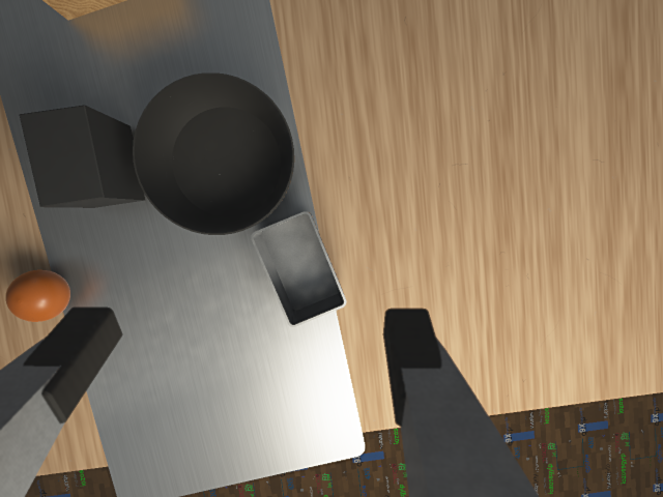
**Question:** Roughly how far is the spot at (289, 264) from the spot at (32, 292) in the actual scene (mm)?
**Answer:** 187

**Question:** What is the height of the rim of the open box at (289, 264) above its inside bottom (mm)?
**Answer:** 42

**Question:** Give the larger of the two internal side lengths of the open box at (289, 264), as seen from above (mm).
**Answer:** 73

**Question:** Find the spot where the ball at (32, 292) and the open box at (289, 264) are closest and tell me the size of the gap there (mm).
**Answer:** 153

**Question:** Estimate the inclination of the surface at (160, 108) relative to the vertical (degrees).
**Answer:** 8

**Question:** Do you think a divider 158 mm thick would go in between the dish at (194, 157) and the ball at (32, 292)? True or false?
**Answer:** False.

